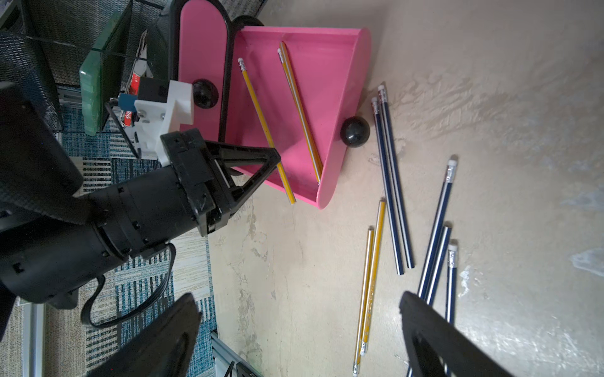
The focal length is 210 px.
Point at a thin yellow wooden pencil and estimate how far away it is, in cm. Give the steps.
Location: (382, 203)
Opposite edges: (362, 355), (382, 199)
Size in the image = √((382 − 362)² + (355 − 199)²) = 157 px
Physical size ≈ 19.4 cm
Distance from the camera = focal length × physical size / size in the image = 210 × 19.4 / 157 = 25.9 cm
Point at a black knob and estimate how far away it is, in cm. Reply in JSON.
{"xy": [204, 89], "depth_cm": 24.9}
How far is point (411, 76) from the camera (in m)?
0.223
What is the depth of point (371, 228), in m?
0.266
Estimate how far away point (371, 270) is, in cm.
26.2
